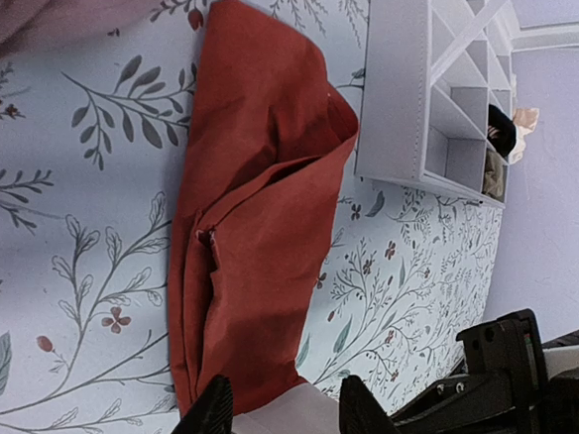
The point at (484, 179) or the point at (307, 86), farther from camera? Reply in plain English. When the point at (484, 179) and the point at (307, 86) are compared by camera distance, the farther is the point at (484, 179).
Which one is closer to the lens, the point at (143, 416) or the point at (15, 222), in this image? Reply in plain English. Between the point at (143, 416) and the point at (15, 222), the one more in the foreground is the point at (15, 222).
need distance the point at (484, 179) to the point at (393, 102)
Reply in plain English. The Euclidean distance from the point at (484, 179) to the point at (393, 102) measures 19.2 cm.
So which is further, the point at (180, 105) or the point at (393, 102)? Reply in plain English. Out of the point at (180, 105) and the point at (393, 102), the one further from the camera is the point at (393, 102).
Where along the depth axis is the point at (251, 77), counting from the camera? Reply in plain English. The estimated depth of the point at (251, 77) from the camera is 13.9 cm.
